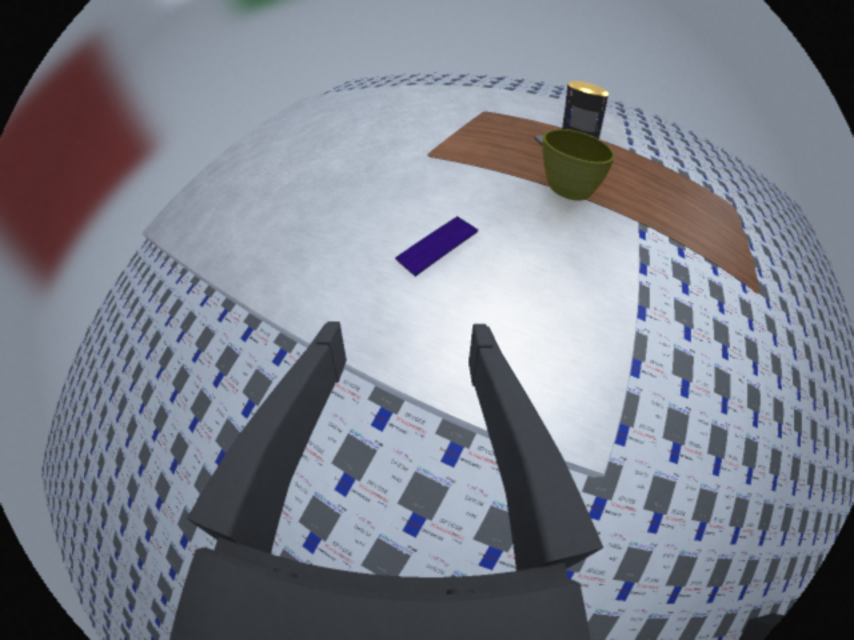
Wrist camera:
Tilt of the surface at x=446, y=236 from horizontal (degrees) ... 0
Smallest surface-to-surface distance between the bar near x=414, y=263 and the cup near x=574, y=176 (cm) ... 12.7
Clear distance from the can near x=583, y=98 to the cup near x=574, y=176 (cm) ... 11.5
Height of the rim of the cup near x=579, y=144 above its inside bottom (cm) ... 6.4
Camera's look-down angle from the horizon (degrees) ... 59
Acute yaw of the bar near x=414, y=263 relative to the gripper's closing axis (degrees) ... 41
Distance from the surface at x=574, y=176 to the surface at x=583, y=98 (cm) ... 21.3
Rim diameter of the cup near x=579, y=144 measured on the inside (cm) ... 8.8
